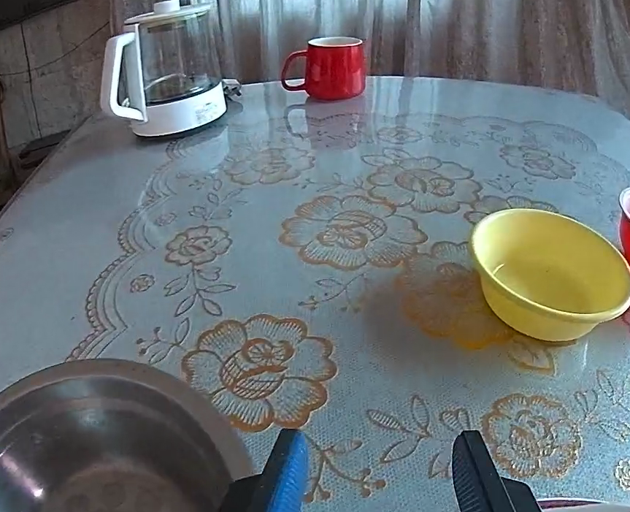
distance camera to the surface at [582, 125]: 590 mm
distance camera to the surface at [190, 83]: 540 mm
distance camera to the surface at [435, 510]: 179 mm
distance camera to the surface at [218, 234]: 370 mm
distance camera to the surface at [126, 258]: 353 mm
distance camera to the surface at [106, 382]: 189 mm
